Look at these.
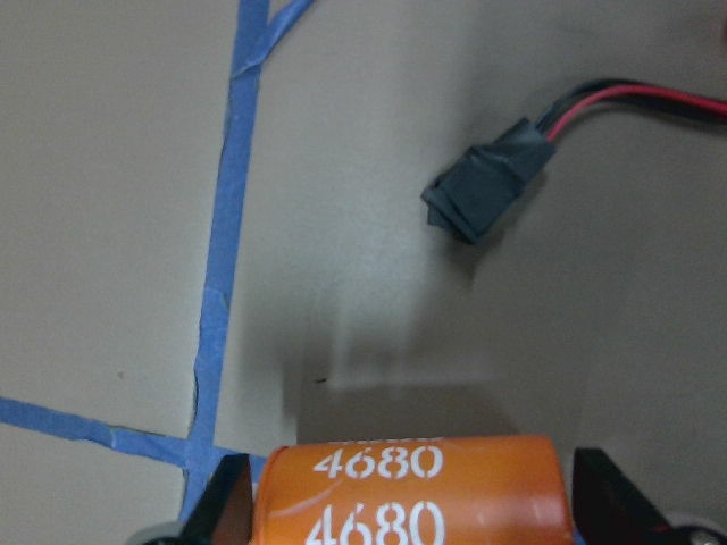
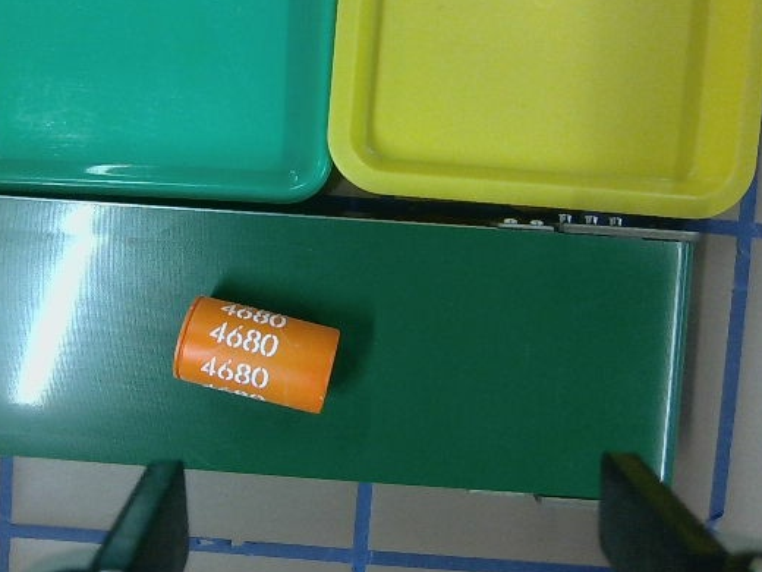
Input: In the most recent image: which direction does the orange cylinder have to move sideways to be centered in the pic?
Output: right
